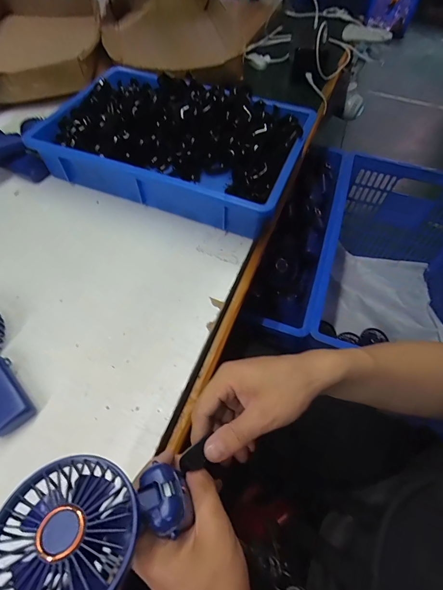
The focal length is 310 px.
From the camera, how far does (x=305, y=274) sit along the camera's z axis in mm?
708

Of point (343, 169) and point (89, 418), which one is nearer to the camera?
point (89, 418)

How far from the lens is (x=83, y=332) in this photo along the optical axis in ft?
1.364

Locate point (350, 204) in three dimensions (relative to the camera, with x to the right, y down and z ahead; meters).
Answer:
(0.457, -0.321, 1.107)

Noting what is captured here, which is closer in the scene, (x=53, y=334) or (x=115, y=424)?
(x=115, y=424)

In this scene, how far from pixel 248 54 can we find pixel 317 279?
27.09 inches

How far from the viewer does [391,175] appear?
99.0 centimetres

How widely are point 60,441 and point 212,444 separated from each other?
19.7 centimetres

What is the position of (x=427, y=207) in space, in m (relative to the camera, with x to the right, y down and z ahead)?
(0.713, -0.303, 1.083)

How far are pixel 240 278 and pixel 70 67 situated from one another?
59.3 cm

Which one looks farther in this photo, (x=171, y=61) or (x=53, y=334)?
(x=171, y=61)

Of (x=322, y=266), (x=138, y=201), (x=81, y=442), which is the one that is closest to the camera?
(x=81, y=442)

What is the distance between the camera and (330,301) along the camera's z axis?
1105 mm

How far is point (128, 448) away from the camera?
1.116ft

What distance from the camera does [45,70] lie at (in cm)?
64.8

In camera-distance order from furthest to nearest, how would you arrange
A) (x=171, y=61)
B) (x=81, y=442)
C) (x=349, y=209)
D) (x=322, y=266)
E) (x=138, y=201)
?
(x=349, y=209), (x=171, y=61), (x=322, y=266), (x=138, y=201), (x=81, y=442)

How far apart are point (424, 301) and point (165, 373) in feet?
3.765

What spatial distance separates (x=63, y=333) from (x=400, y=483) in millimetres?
460

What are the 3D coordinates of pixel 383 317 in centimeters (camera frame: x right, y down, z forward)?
(55.5, 7.9, 107.5)

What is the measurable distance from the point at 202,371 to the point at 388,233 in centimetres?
106.3

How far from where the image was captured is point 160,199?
1.682ft

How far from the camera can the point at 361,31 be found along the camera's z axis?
104.4 centimetres

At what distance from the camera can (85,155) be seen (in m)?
0.498
